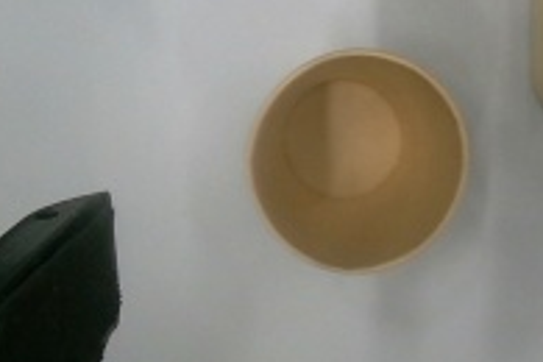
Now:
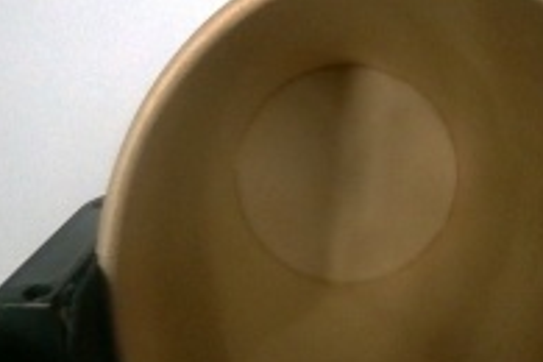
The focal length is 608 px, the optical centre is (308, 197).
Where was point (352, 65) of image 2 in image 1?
[331, 81]
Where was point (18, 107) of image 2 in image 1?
[153, 119]
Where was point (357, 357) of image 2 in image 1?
[346, 227]
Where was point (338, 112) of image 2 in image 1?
[326, 107]
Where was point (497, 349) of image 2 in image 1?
[408, 207]
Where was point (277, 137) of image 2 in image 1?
[294, 123]
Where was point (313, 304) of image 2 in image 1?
[321, 208]
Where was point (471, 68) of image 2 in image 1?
[384, 79]
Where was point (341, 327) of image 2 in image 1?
[337, 216]
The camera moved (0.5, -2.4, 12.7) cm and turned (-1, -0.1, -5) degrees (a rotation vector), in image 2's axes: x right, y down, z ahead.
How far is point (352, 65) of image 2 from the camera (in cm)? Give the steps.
Match in image 1: (331, 81)
Lens distortion: small
Without the rotation = (331, 81) rotated by (1, 0.1, 5) degrees = (343, 72)
Shift in x = 343 - 352 = -9 px, too small to triangulate
Depth by eye: about 13.1 cm
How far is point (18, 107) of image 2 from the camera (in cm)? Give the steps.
Match in image 1: (153, 119)
Lens distortion: small
Without the rotation = (153, 119) rotated by (1, 0.1, 5) degrees = (162, 95)
Shift in x = 162 - 18 = 144 px
Pixels from centre = 162 - 308 = -146 px
Depth = (focal length * move right - pixels from centre * move ahead) / shift = (608 * 0.5 - (-146) * 12.7) / 144 = (304 - (-1854.2)) / 144 = 2158.2 / 144 = 15.0 cm
